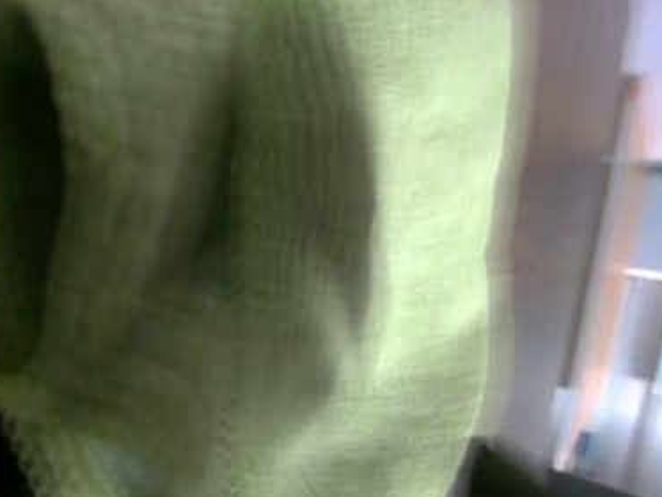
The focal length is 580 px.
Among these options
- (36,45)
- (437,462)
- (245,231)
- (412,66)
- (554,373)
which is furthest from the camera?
(554,373)

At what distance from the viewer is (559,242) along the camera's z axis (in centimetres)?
63.2

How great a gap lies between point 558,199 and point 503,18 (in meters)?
0.459

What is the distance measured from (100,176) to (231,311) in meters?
0.029

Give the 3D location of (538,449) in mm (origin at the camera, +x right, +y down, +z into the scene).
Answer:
(285, 280, 830)

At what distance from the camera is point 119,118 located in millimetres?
73

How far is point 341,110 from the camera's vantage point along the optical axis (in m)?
0.092

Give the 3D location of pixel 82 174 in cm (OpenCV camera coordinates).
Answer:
(-3.3, -1.0, 7.3)

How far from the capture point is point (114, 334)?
7.8 centimetres

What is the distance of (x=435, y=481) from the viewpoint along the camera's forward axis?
5.32 inches

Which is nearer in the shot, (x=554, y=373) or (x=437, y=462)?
(x=437, y=462)

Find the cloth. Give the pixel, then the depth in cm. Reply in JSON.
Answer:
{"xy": [224, 260], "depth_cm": 8.8}

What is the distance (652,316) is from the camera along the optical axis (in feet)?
9.774

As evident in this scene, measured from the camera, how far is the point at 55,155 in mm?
74

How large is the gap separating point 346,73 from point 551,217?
494mm

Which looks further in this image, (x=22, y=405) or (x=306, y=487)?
(x=306, y=487)

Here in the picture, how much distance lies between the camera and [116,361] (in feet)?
0.259

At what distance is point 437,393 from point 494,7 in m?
0.089
